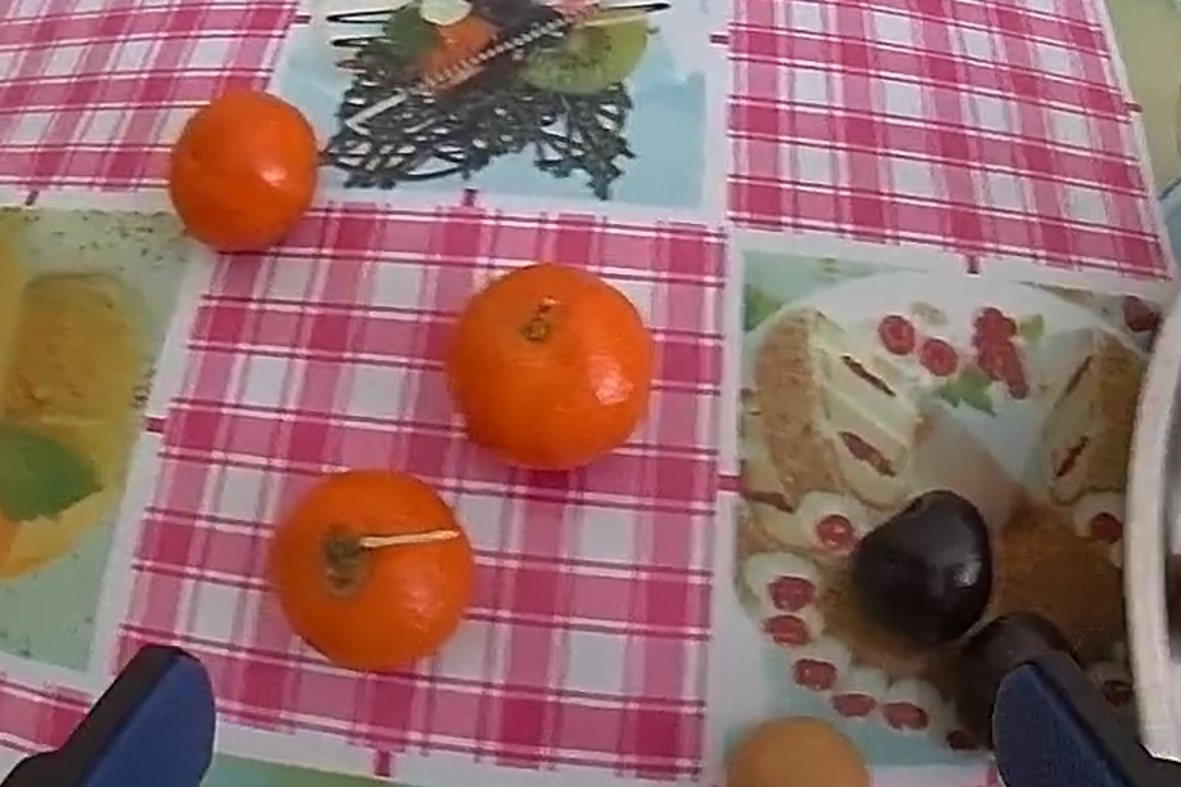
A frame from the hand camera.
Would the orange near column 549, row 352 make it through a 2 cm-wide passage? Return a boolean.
False
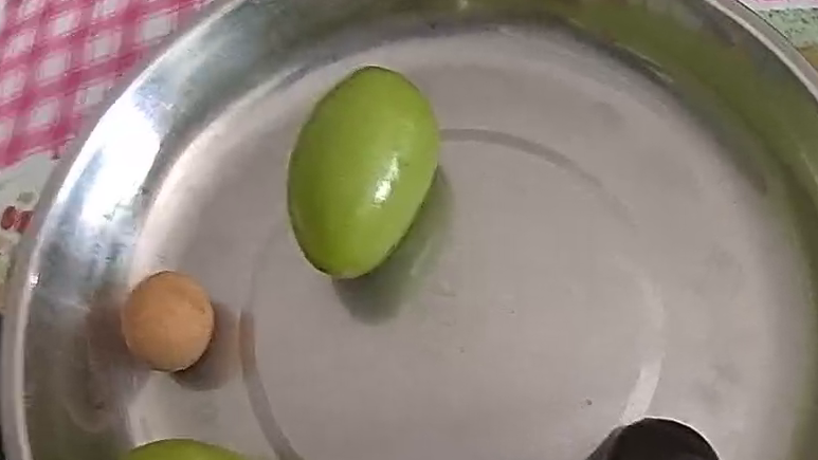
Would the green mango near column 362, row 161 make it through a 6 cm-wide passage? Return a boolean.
True
